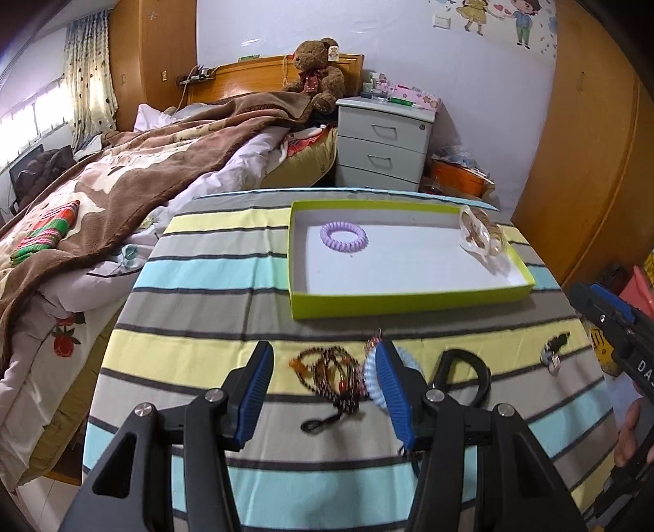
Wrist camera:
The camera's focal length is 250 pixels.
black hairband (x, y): 470,377
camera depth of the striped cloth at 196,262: 10.3 inches
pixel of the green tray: 405,305
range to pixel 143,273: 9.8 inches
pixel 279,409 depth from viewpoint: 6.4 inches
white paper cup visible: no
